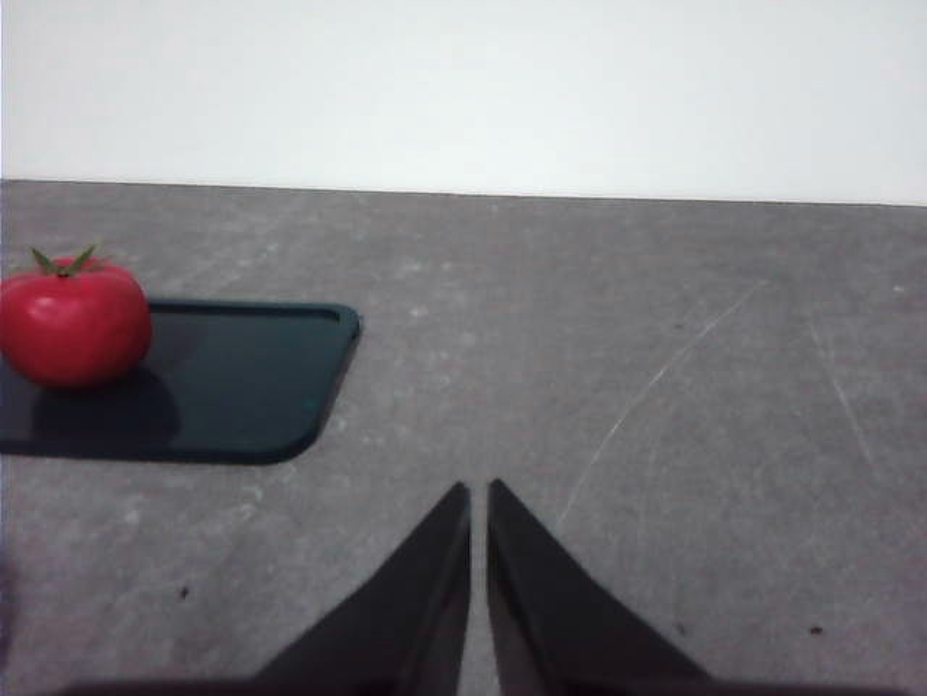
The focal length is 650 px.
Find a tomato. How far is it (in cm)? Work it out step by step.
Position in the image: (73, 324)
Opposite edges: (76, 255), (76, 387)
Apparent size = 387 - 255 = 132 px
Physical size ≈ 7.4 cm
Depth = focal length * physical size / apparent size = 650 * 7.4 / 132 = 36.4 cm
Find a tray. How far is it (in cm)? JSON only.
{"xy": [233, 383], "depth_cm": 38.7}
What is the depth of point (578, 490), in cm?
32.1
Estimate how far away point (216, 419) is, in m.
0.356
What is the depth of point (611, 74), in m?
0.647
